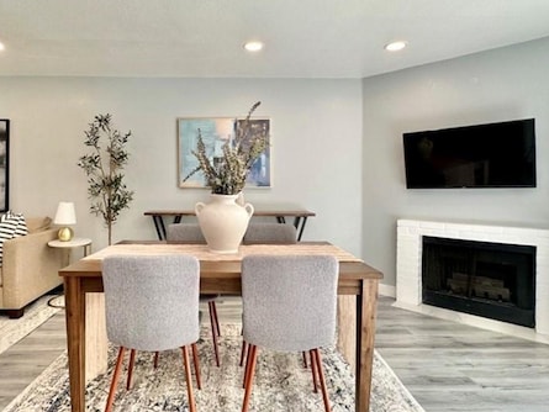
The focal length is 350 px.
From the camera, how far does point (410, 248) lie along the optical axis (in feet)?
12.4

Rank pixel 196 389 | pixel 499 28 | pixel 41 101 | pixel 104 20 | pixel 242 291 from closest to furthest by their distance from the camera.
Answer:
pixel 242 291
pixel 196 389
pixel 104 20
pixel 499 28
pixel 41 101

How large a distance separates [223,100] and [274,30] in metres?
1.40

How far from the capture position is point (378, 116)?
13.4 feet

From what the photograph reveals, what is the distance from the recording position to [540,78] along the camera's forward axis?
3.22m

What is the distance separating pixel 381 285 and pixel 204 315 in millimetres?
2040

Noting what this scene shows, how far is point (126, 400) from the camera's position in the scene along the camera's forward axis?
1916 millimetres

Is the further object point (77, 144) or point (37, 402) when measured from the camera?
point (77, 144)

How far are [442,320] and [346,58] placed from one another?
2.65 m

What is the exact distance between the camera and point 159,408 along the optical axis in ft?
6.14

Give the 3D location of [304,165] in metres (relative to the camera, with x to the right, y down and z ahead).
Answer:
(0.33, -0.49, 4.17)

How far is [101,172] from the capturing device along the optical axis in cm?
387

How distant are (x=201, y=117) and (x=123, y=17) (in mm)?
1635

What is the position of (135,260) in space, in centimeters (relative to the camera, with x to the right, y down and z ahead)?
(-63, 24, 151)

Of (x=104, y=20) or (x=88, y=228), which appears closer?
(x=104, y=20)

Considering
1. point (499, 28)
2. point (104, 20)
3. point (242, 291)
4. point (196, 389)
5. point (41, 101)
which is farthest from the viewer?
point (41, 101)

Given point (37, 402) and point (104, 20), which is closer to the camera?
point (37, 402)

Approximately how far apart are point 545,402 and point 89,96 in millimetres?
4657

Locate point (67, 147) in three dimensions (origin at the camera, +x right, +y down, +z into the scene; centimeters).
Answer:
(-245, -69, 381)

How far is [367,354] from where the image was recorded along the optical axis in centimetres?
180

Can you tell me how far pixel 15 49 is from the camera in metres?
2.89

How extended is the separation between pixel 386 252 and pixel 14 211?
4319mm

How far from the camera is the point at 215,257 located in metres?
1.96
